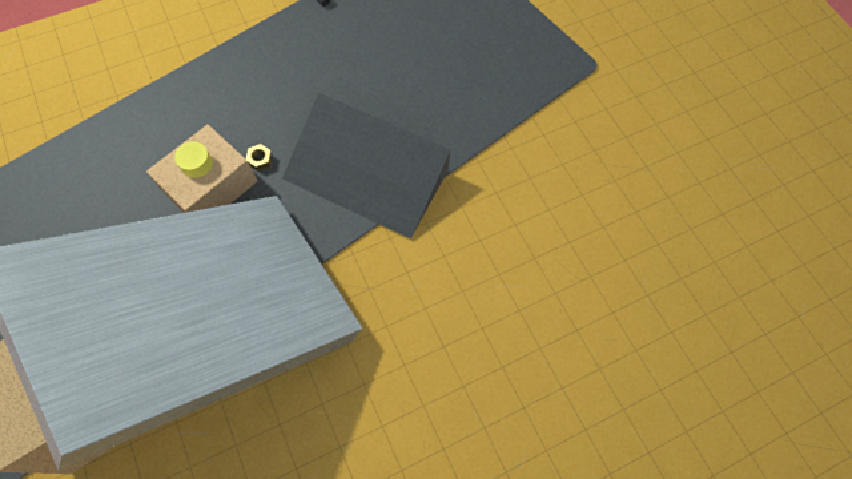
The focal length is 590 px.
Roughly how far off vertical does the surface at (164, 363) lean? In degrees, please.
Approximately 56°.
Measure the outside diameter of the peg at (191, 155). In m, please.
Approximately 0.025 m.
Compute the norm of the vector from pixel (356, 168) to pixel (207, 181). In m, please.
Approximately 0.120 m.
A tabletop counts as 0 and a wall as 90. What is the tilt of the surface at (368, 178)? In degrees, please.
Approximately 26°.
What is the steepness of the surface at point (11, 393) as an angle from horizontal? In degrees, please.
Approximately 0°.
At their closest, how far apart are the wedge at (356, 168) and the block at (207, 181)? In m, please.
Approximately 0.021 m.
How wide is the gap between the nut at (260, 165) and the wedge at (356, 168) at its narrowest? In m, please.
Approximately 0.014 m.
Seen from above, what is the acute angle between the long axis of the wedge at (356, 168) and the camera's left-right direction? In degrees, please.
Approximately 26°.
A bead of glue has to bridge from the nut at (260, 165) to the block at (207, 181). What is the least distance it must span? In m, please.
Approximately 0.005 m.
